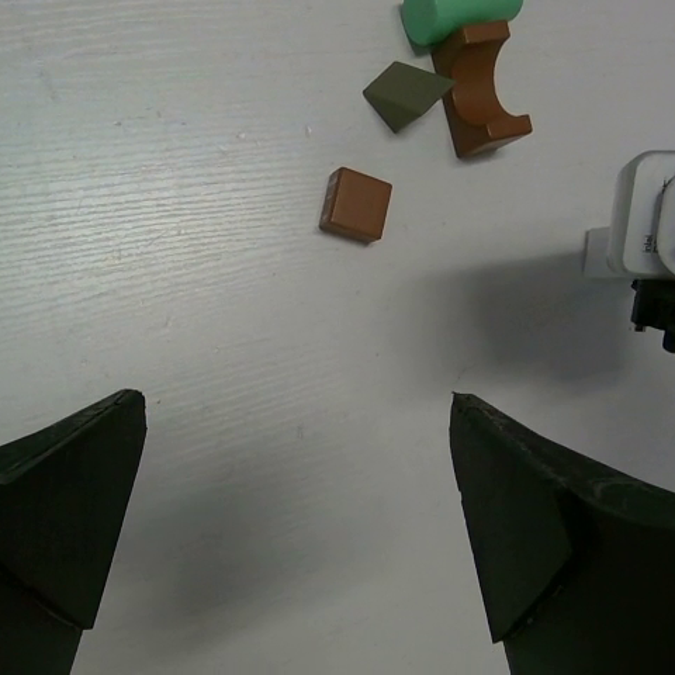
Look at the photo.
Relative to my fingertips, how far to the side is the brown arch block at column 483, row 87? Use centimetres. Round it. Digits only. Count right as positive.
10
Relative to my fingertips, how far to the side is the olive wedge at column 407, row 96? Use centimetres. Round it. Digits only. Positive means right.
5
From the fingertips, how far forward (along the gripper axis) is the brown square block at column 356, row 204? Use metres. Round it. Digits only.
0.14
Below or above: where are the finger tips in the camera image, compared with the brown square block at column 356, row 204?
below
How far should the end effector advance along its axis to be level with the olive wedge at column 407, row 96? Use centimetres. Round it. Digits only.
19
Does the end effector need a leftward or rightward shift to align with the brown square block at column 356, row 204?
right
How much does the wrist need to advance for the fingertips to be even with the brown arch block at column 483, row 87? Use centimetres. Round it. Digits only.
22
